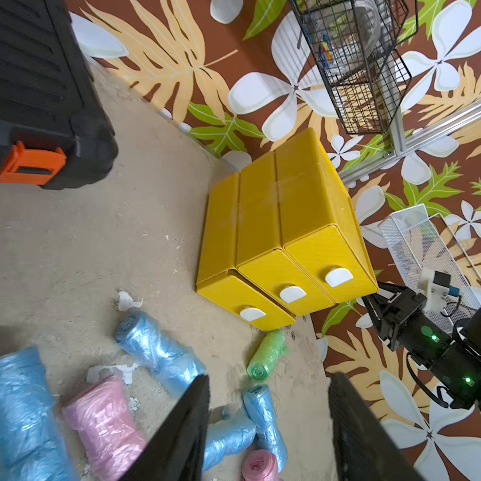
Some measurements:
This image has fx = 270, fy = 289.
How far in the gripper's pointing direction does the yellow drawer located at [266, 266] lie beyond the fingertips? Answer in a sentence.
Answer: The forward distance from the fingertips along the tool axis to the yellow drawer located at [266, 266] is 0.24 meters.
Sideways move to line up with the pink roll located at [95, 413], please. Answer in a sentence.
Answer: Lining my fingers up with the pink roll located at [95, 413] takes a sideways move of 0.14 meters left.
How far are the tips of the gripper jaws from the blue roll located at [7, 389]? Answer in a sentence.
Answer: Distance from the claw tips to the blue roll located at [7, 389] is estimated at 0.19 meters.
Report fingertip-to-green roll located at [272, 348] range. Answer in a sentence.
Answer: The distance separating the green roll located at [272, 348] from the fingertips is 0.39 meters.
To aim at the pink roll located at [95, 413], must I shift up or down in what my camera sees? Answer in a sentence.
Answer: From the wrist cam's viewpoint, getting the tool on the pink roll located at [95, 413] means going down.
